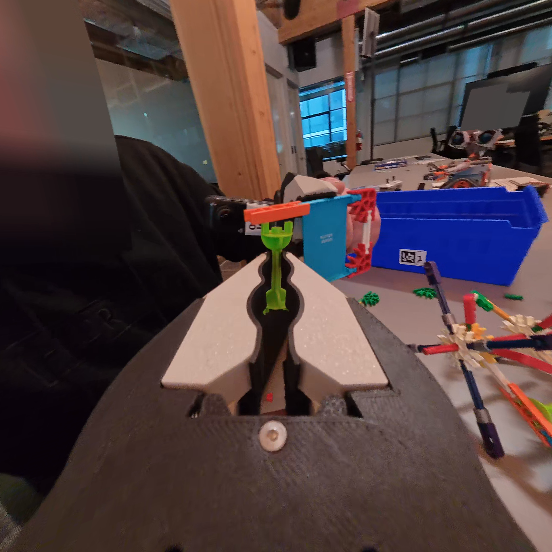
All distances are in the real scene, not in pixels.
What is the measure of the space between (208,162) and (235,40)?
3.267 m

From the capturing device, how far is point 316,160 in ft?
7.149

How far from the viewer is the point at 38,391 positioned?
0.728ft

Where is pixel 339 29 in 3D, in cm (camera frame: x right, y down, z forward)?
(118.1, -459.8, 431.4)

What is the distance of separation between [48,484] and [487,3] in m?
6.803

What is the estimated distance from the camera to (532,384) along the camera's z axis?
0.217 m

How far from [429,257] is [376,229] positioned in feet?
0.656

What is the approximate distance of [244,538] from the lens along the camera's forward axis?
1.46 inches

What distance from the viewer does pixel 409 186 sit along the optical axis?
1.092 meters

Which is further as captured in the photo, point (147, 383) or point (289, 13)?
point (289, 13)

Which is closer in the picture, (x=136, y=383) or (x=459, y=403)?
(x=136, y=383)

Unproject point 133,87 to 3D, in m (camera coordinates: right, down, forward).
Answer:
(-1.714, -2.271, 2.786)

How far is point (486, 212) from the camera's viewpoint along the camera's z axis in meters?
0.463

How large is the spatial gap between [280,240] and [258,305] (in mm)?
45

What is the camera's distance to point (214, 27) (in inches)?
23.41

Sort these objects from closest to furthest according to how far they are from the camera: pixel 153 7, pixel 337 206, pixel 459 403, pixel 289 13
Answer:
pixel 337 206 < pixel 459 403 < pixel 153 7 < pixel 289 13

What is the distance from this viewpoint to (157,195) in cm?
35.1
